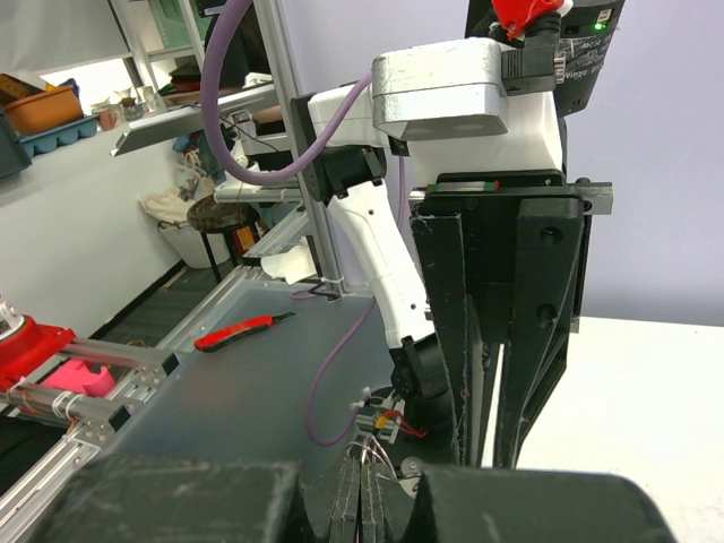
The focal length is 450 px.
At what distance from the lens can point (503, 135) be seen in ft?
0.523

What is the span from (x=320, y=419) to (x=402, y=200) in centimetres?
36.7

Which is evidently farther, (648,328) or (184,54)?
(184,54)

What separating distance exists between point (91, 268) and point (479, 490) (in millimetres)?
2409

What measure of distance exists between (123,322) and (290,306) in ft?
5.774

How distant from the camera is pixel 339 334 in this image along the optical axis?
758 millimetres

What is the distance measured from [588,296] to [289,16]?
0.659 m

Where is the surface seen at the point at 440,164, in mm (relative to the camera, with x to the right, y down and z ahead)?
(32, -41, 174)

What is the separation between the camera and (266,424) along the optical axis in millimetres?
622

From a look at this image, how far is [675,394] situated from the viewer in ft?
1.763

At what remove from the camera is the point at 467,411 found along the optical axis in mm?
187

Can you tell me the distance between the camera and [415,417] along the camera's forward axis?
56.4 cm

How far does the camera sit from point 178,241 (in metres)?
2.382

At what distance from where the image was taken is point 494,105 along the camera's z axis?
13.3 cm

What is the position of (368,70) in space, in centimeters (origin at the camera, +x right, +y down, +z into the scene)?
(1.2, -29.3, 65.4)

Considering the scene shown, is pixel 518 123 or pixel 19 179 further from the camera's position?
pixel 19 179

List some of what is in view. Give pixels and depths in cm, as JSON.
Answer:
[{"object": "orange tub", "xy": [40, 108], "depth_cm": 173.1}, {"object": "dark blue tray", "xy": [51, 136], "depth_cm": 178.4}]

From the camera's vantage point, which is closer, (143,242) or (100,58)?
(100,58)
